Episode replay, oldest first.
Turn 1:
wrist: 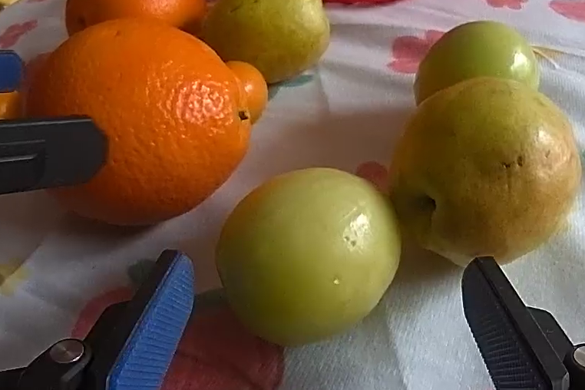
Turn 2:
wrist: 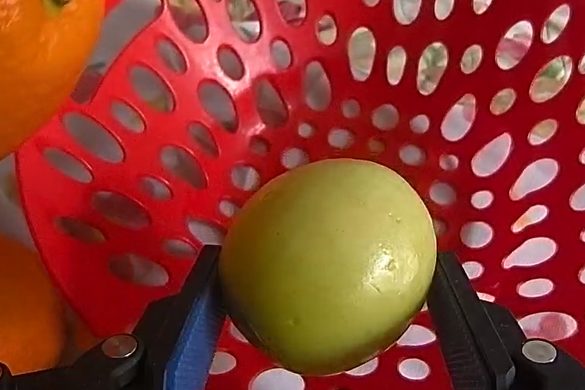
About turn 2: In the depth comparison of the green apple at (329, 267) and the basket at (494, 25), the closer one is the green apple.
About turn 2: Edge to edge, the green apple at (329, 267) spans 5 cm.
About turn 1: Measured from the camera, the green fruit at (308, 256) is 11 cm away.
